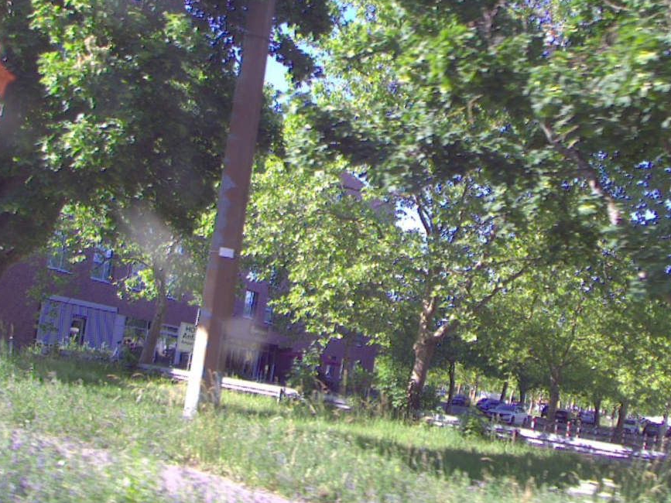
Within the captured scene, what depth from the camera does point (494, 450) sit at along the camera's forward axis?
19.1 metres

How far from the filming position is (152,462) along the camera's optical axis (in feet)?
29.0

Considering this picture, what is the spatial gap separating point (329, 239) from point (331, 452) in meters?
13.0

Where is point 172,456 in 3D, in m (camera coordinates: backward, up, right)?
(-8.92, -2.36, -1.95)

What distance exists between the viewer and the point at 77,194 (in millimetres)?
10755

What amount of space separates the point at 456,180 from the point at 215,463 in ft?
13.7

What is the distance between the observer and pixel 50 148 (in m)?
10.5

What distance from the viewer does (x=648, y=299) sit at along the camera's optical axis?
729 centimetres

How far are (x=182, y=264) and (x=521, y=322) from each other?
48.0ft

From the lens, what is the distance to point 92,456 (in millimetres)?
8589

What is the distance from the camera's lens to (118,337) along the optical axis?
46.8m

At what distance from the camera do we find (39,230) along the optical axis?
1363 centimetres

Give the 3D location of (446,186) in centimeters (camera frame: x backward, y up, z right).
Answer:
(-848, 66, 121)

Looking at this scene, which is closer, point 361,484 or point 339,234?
point 361,484

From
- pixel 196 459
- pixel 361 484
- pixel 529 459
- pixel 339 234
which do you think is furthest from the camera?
pixel 339 234

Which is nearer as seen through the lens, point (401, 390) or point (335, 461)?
point (335, 461)

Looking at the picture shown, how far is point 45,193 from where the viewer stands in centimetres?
1136

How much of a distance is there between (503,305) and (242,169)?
2339 centimetres

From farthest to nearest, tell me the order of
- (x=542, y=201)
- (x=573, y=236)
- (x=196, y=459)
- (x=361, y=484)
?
(x=573, y=236) > (x=542, y=201) > (x=196, y=459) > (x=361, y=484)

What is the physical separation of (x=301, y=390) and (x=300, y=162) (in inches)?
650

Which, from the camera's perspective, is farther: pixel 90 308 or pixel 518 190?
pixel 90 308

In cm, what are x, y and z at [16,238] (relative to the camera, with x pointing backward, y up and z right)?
(-1300, 18, -538)

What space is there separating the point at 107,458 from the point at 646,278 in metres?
6.12
